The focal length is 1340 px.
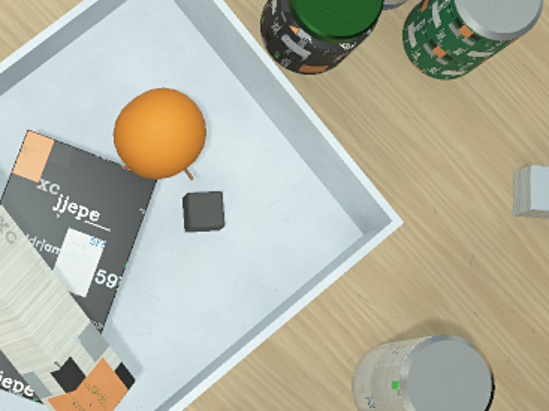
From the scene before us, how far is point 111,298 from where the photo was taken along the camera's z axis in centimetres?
90.2

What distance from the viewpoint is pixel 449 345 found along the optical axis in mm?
892

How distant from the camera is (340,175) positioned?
97.1 cm

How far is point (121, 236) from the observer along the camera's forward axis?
2.983 ft

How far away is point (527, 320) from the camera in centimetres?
103.7

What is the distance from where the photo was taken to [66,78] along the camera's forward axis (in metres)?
0.984

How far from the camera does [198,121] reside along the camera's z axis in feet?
2.946
